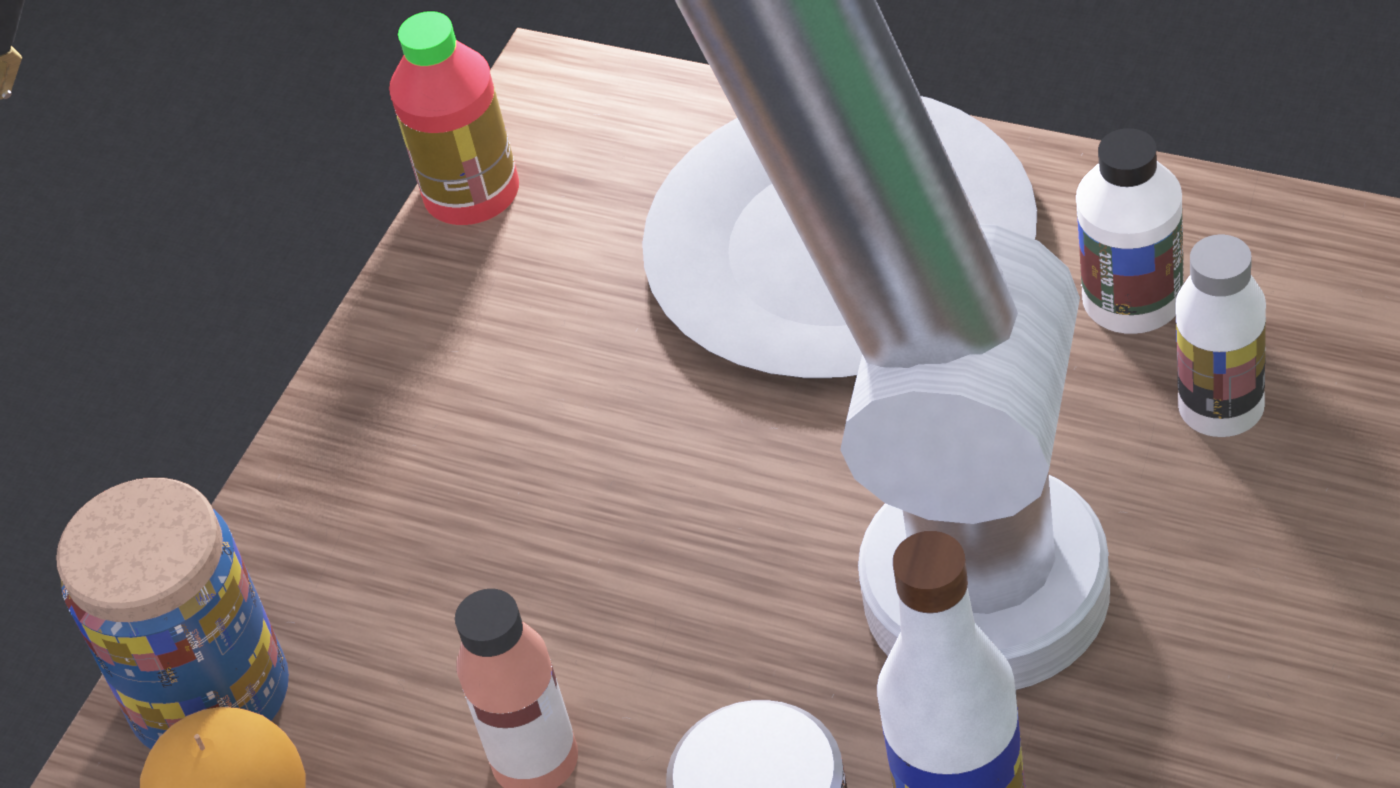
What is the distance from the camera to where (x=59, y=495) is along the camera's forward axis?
2.825 meters

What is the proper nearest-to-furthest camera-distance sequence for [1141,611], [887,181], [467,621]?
1. [887,181]
2. [467,621]
3. [1141,611]

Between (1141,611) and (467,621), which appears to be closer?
(467,621)

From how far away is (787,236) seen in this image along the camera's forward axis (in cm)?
162.2

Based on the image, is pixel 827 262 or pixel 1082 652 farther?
pixel 1082 652

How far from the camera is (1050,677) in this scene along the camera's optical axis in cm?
140.9

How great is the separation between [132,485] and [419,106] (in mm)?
316

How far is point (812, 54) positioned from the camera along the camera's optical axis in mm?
1136

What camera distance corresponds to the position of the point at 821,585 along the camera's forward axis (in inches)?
57.68

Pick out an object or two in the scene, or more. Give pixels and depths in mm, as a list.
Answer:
- bottle (513, 693): 1343 mm

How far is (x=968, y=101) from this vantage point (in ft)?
9.845

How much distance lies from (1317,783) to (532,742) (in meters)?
0.373

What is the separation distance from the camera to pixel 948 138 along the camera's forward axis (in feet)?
5.387

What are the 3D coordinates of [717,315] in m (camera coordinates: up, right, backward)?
(0.043, 0.010, -1.580)

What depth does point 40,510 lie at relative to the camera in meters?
2.816

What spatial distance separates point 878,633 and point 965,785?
0.581ft

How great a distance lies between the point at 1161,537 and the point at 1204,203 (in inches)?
9.26

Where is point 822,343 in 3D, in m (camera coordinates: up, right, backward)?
(0.028, 0.067, -1.557)
